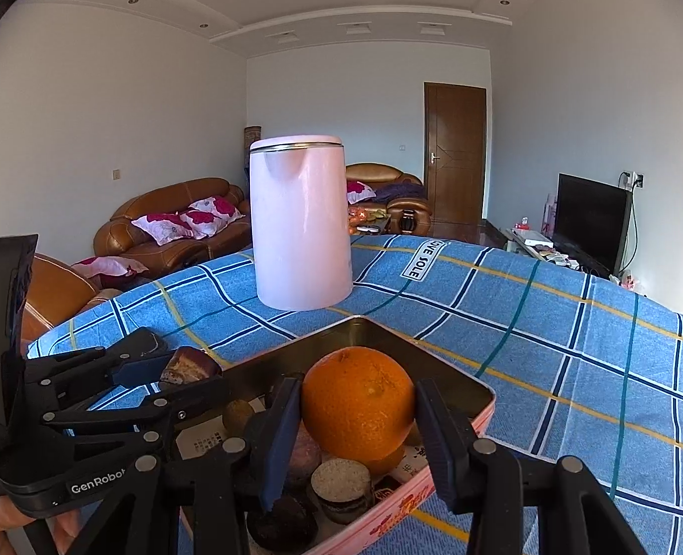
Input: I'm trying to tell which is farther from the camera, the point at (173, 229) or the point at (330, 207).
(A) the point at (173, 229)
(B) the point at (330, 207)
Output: A
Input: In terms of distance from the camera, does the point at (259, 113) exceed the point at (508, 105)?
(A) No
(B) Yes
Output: B
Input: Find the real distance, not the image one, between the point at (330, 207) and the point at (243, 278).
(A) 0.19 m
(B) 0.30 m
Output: A
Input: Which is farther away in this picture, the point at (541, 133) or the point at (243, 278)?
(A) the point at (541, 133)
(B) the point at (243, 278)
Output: A
